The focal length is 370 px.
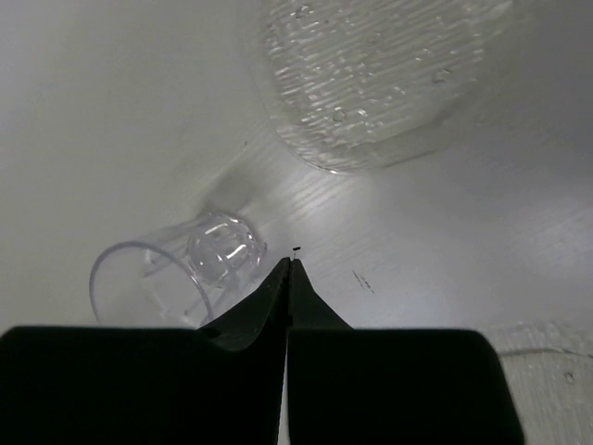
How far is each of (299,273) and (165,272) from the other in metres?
0.218

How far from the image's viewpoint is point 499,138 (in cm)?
20.8

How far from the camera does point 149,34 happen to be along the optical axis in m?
0.246

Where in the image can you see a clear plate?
(380, 74)

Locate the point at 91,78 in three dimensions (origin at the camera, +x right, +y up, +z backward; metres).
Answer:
(-0.159, 0.105, -0.268)

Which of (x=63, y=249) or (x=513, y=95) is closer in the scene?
(x=513, y=95)

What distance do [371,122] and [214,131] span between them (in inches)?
4.28

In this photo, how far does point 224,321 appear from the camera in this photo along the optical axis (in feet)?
0.278

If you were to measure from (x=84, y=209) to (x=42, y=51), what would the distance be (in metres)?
0.125

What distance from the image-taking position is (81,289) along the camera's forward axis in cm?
34.0

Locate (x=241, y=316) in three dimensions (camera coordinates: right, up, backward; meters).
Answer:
(-0.015, -0.023, -0.088)

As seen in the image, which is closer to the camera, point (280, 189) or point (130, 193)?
point (280, 189)

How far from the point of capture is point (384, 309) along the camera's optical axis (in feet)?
0.856

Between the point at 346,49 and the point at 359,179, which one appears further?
the point at 359,179

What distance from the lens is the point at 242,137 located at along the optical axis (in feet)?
0.823

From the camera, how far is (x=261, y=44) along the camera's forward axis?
0.228m

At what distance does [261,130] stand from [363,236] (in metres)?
0.100

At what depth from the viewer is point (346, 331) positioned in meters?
0.035
